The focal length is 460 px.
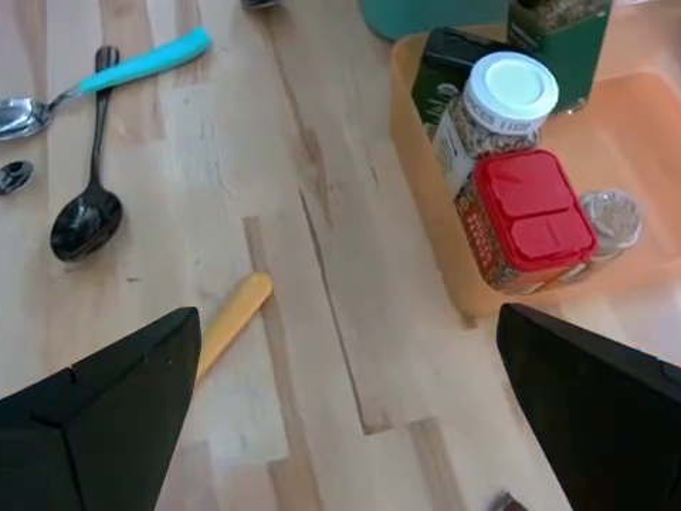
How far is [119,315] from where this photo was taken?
0.937 feet

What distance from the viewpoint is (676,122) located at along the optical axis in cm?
37.2

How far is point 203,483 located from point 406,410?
0.12m

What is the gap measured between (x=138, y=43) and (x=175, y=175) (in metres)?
0.14

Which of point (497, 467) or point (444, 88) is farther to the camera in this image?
point (444, 88)

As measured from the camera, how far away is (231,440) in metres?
0.26

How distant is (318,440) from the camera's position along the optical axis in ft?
0.87

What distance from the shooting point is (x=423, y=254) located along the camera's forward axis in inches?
12.39

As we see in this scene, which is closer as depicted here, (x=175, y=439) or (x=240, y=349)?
(x=175, y=439)

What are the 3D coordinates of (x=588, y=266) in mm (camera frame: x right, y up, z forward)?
(129, -6, 248)

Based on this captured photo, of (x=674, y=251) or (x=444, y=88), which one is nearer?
(x=444, y=88)

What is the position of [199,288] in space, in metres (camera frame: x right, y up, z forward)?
(-0.092, -0.022, 0.296)

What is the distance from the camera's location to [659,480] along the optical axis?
2.63 inches

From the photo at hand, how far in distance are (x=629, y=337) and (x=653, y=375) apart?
26.6 cm

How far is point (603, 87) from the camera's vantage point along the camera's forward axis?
383 mm

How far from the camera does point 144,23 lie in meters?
0.39

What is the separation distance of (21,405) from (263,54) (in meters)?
0.37

